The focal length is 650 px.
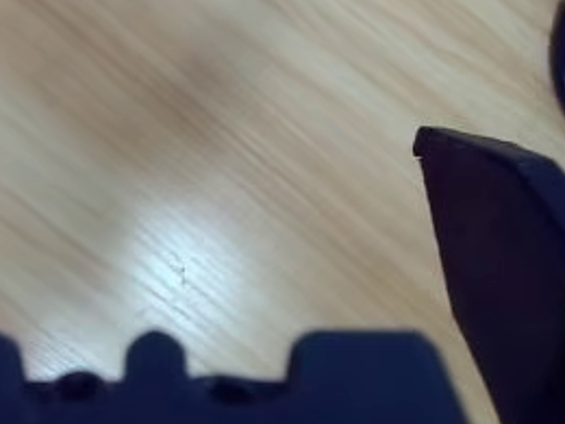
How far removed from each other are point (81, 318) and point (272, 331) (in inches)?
3.40

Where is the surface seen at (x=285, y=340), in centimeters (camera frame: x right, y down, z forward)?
(0.1, 5.8, 30.2)

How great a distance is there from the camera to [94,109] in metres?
0.272

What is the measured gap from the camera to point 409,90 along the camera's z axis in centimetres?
30.8

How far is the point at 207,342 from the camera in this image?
0.957 ft

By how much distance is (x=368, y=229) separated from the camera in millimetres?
308

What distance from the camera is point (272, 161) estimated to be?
11.58 inches

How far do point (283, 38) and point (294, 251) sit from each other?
9.6 cm

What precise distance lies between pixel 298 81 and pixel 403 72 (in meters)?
0.048

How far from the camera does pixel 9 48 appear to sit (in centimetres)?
26.0

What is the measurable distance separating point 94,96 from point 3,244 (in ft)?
0.251

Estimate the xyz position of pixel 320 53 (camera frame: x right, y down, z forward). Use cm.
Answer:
(1.7, -7.1, 29.6)

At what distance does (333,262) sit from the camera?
0.305 meters

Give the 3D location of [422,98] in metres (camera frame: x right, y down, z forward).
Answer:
(0.062, -0.052, 0.310)

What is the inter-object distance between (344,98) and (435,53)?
0.047 m

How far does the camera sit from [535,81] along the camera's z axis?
323mm

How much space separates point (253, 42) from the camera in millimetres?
288

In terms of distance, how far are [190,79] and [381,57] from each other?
0.087 metres
